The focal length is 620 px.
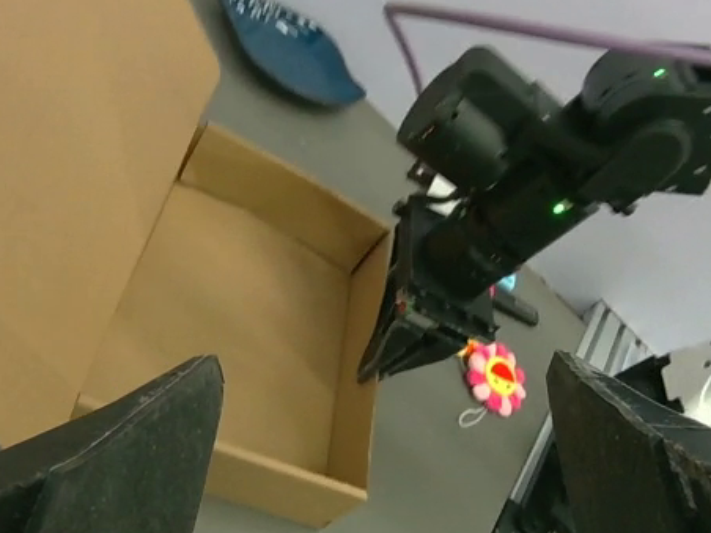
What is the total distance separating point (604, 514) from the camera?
0.354ft

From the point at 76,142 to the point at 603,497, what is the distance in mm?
328

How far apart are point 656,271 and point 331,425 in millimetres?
512

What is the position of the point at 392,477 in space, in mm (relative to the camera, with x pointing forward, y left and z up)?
(470, -29, -164)

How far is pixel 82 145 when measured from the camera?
0.35 meters

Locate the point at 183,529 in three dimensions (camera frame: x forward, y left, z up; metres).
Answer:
(0.122, 0.034, -0.053)

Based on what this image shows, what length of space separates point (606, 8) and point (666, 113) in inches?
17.50

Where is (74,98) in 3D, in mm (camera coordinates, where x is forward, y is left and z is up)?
(348, 155, 93)

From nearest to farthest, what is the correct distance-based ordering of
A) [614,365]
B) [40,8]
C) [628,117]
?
[628,117] < [40,8] < [614,365]

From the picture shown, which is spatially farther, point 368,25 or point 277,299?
point 368,25

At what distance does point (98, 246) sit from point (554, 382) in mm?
287

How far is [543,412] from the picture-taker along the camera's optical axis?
61.6 cm

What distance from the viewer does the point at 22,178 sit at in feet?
1.01

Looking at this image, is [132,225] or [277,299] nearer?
[132,225]

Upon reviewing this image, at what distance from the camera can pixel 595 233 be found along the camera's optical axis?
782mm

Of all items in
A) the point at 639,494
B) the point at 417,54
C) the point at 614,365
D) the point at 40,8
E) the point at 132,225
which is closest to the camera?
the point at 639,494

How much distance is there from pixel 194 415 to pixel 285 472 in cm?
24.3

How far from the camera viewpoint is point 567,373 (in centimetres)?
13.2

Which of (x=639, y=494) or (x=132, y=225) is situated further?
(x=132, y=225)

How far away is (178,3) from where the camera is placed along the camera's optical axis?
466 millimetres

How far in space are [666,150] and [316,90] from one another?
0.47 m

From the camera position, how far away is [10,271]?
297 millimetres

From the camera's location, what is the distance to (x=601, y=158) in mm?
314
